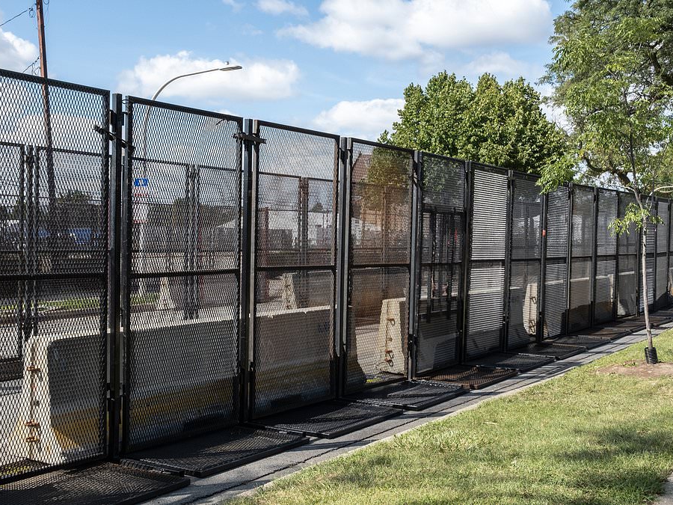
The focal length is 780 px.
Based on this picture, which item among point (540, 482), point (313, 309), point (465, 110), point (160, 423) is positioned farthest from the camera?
point (465, 110)

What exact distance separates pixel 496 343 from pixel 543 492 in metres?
7.40

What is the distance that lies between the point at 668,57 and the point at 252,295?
2360cm

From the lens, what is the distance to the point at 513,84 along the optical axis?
3833 cm

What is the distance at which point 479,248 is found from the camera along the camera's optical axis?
11.7 metres

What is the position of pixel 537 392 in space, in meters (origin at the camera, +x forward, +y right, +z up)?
(8.99, 2.32, -1.62)

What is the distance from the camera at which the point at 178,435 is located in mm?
6792

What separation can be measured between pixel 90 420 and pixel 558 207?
10.5 meters

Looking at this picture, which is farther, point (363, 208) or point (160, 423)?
point (363, 208)

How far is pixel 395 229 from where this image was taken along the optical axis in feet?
31.7

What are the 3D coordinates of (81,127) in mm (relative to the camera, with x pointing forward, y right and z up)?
(6021, -1942, 953)

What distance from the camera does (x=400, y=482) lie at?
5378 mm

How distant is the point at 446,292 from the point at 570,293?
5154 millimetres

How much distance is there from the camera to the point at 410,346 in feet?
32.9

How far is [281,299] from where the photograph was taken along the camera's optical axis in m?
7.88

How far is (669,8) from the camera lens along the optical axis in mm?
24381

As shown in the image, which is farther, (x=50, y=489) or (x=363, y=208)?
(x=363, y=208)

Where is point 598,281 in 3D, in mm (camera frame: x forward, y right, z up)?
(16403, 5536, -616)

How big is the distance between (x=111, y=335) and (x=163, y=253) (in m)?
0.81

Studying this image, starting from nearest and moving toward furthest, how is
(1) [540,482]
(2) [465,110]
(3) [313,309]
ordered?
(1) [540,482]
(3) [313,309]
(2) [465,110]

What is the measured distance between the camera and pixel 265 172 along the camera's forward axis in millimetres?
7554

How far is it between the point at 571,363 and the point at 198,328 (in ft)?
22.0
